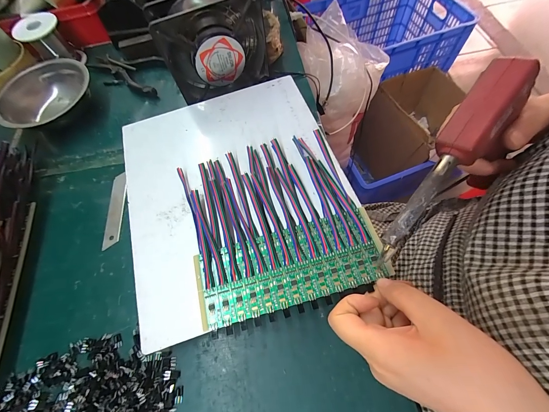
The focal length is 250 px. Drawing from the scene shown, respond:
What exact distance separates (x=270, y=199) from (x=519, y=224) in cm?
19.7

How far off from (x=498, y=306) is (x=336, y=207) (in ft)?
0.434

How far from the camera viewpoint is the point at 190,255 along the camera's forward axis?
0.764 ft

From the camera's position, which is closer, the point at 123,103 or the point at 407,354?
the point at 407,354

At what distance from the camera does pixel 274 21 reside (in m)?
0.363

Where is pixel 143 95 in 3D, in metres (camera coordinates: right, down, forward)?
(-0.194, -0.163, 0.369)

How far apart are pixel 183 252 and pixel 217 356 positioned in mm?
100

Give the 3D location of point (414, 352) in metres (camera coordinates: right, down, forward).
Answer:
(0.084, 0.088, 0.150)

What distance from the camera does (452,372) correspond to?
0.140 metres

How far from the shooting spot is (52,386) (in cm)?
22.4

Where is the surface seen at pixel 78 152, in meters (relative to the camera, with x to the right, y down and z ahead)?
(-0.267, -0.072, 0.339)

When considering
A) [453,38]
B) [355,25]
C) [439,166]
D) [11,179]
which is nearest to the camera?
[439,166]

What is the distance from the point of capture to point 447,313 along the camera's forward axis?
0.159 metres

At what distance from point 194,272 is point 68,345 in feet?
0.474

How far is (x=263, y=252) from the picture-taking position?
0.228m

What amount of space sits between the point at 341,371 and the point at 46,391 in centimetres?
26.3

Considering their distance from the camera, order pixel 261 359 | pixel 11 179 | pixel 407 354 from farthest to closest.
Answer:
pixel 11 179
pixel 261 359
pixel 407 354

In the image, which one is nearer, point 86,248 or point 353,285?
point 353,285

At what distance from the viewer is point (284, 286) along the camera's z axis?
21.5cm

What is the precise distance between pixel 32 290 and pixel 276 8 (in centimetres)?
55.2

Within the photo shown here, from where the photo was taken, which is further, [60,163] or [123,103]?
[123,103]

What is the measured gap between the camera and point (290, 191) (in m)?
0.249

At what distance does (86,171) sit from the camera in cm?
32.4
